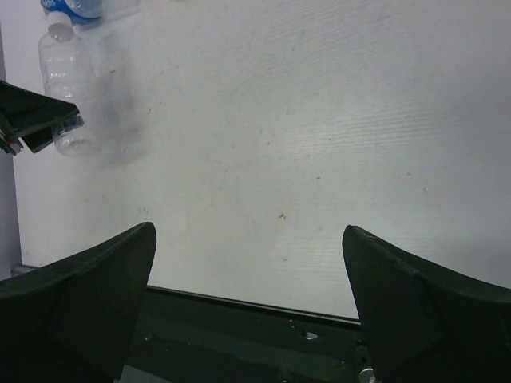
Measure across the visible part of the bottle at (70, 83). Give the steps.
True span ≈ 7.0 cm
Endpoints: (44, 88), (95, 79)
Apparent span = √((95 − 44)² + (88 − 79)²) = 52 px
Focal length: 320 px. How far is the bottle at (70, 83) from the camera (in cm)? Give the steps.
Depth = focal length × true span / apparent span = 320 × 7.0 / 52 = 43.1 cm
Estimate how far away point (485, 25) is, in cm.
24.8
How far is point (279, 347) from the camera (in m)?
0.366
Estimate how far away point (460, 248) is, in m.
0.266
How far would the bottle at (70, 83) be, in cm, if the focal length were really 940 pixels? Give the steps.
Depth = focal length × true span / apparent span = 940 × 7.0 / 52 = 126.5 cm
